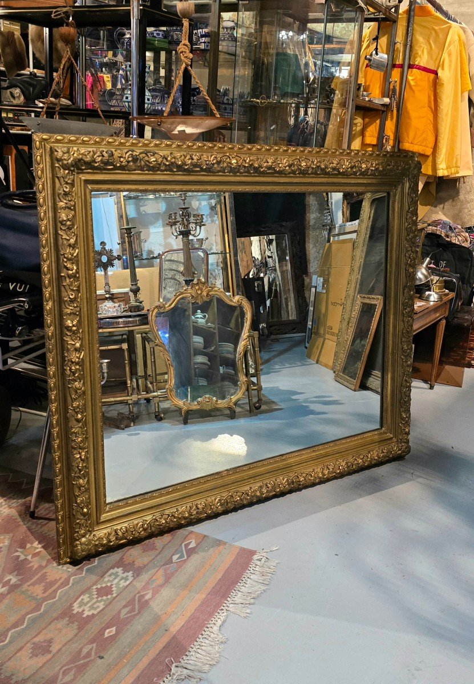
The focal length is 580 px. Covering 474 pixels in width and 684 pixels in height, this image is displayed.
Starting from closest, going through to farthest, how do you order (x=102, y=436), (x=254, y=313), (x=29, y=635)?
(x=29, y=635) < (x=102, y=436) < (x=254, y=313)

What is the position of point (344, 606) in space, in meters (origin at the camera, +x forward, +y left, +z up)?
(1.74, -0.32, -0.80)

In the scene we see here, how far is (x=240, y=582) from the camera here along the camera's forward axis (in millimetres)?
1823

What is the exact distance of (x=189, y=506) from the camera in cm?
207

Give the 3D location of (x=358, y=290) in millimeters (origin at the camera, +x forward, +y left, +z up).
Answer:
(2449, -516, 217)

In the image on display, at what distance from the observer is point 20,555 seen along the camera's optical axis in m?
1.93

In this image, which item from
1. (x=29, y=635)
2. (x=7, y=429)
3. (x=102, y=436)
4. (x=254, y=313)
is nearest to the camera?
(x=29, y=635)

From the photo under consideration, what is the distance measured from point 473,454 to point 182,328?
1.61 metres

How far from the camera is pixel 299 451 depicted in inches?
92.0

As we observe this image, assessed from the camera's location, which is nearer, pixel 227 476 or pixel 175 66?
pixel 227 476

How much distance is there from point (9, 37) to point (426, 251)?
324 cm

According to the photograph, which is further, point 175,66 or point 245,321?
point 175,66

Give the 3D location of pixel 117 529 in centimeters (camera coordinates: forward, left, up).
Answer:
(192, 40, -63)

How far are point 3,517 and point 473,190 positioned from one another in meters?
4.29

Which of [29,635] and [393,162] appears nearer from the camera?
[29,635]

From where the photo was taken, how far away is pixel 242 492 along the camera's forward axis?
7.16ft

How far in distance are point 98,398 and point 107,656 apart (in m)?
0.73

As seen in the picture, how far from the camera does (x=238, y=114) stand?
355 cm

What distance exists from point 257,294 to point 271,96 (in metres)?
1.77

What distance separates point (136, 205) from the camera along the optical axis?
6.09 ft

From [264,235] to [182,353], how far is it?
0.57m

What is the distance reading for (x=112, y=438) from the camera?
1927mm

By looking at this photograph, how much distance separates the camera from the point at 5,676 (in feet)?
4.75
